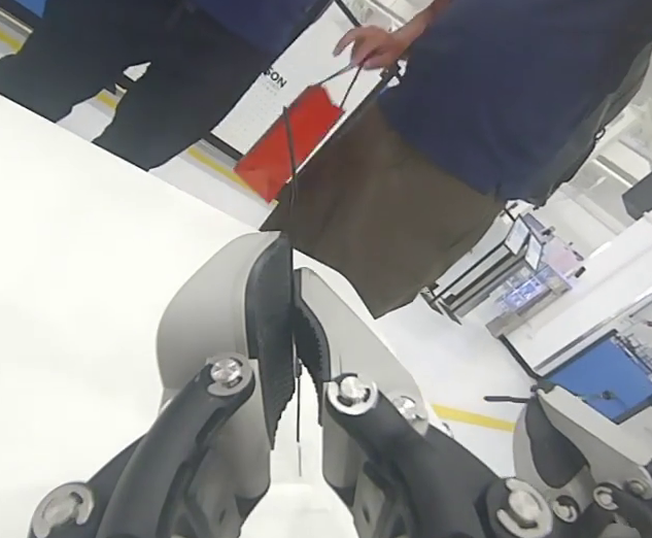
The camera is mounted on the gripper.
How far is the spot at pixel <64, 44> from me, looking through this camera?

roughly 72.1 cm

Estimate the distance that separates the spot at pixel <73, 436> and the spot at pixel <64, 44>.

roughly 72.2 cm

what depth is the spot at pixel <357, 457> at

roughly 8.6 cm

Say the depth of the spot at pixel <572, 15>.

roughly 64.9 cm

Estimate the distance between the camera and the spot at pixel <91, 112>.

roughly 182.7 cm

